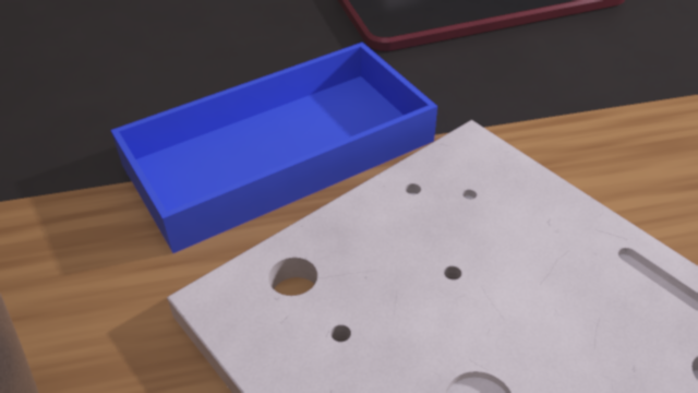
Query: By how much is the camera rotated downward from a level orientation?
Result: 44 deg
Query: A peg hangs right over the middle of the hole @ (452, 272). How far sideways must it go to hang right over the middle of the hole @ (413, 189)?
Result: 43 mm
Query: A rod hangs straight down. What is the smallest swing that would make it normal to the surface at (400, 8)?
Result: 0 deg
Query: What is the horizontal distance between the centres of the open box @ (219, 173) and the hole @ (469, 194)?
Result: 85 mm
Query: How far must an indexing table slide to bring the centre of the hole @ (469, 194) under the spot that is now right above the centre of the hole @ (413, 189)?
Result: 22 mm
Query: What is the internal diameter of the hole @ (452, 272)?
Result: 6 mm
